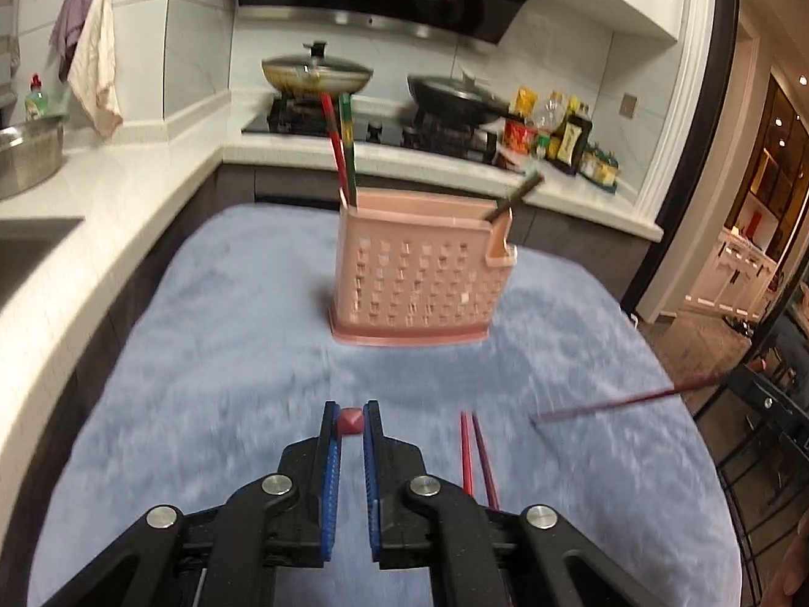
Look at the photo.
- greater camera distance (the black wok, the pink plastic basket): the black wok
